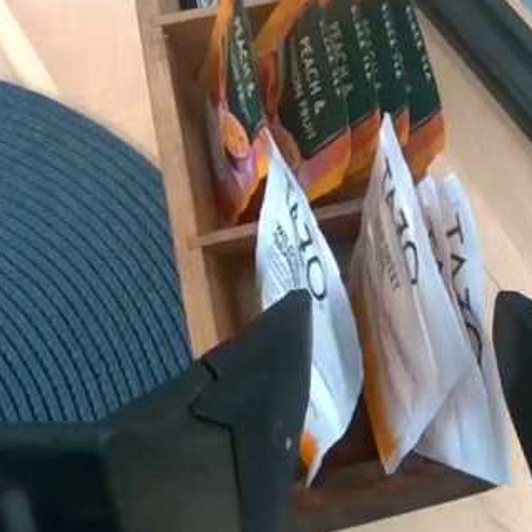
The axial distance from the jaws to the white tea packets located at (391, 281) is 1.9 centimeters.
